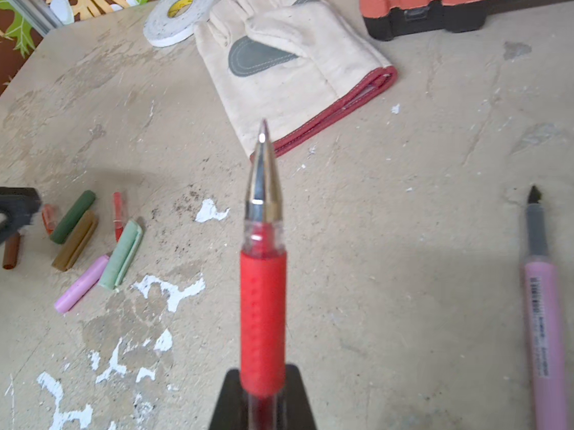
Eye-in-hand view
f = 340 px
Q1. Tell me: the red pen at (262,293) or the caps at (81,234), which is nearer the camera? Answer in JSON.
A1. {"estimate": "red pen"}

Q2. For the table at (428,209) and pixel (174,262), which is farther from the camera? Answer in JSON.
A2. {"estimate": "pixel (174,262)"}

Q3. Depth difference? pixel (323,45) vs. pixel (448,231). Report lengths in millimetres. Answer in JSON.
A3. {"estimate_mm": 83}

Q4. Which is nearer to the camera, would you say: pixel (8,315) or pixel (40,151)? Answer in JSON.
A4. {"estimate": "pixel (8,315)"}

Q5. How distant is the table at (428,209) from the red pen at (262,293) in millimetres? Answer in JSON.
A5. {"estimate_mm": 177}

